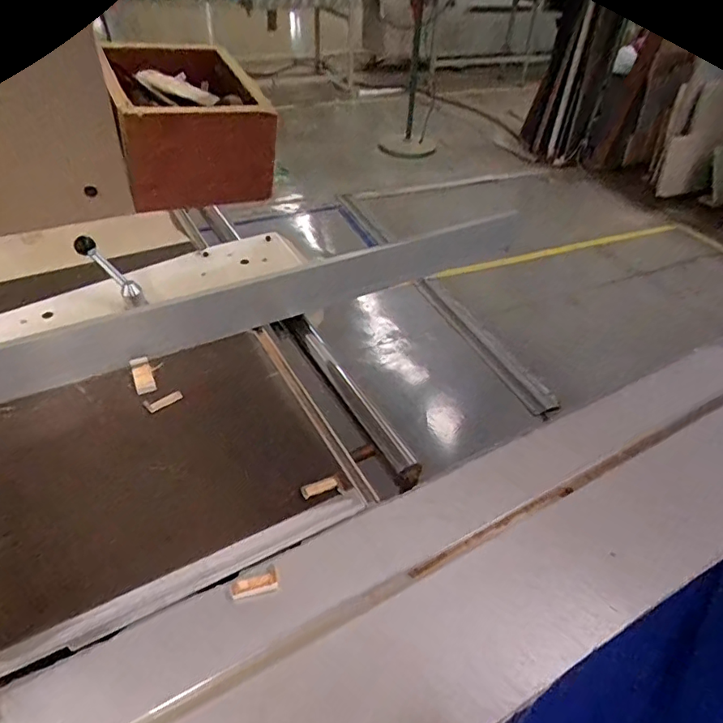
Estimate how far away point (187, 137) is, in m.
0.355
